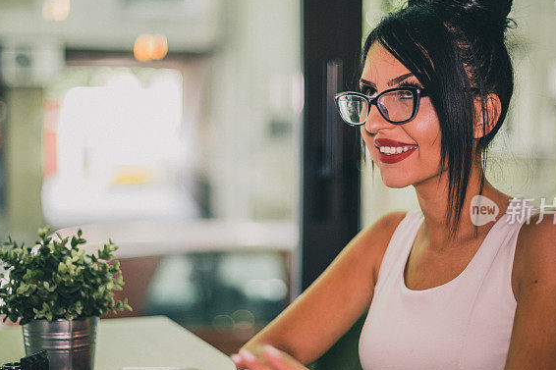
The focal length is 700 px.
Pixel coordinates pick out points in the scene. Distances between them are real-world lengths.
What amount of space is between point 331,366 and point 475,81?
79 cm

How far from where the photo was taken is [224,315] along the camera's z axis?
3.41m

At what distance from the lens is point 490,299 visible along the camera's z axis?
4.30ft

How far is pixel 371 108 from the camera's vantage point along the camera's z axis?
1.47 meters

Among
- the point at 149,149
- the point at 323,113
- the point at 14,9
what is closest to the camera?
the point at 323,113

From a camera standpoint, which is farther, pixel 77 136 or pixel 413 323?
pixel 77 136

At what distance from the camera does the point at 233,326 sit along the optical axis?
3.41 metres

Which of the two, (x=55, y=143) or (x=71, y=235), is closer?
(x=71, y=235)

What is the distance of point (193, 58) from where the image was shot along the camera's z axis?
400cm

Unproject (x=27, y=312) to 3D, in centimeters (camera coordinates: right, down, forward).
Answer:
(-50, 26, 141)

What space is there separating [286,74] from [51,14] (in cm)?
119

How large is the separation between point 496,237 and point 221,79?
2.89 metres

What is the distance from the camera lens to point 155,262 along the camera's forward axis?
10.9 ft

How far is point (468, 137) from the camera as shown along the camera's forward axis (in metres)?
1.40

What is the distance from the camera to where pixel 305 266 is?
8.37 ft

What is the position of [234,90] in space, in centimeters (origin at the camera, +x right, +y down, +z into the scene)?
(-26, -55, 414)

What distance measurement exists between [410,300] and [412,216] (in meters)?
0.31

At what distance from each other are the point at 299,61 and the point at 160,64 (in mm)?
1508

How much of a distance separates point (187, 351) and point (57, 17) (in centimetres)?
231

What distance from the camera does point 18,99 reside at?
3.39m

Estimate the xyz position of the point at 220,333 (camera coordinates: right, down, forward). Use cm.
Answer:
(-28, 71, 335)

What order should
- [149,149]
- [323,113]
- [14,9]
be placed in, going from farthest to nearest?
[149,149], [14,9], [323,113]
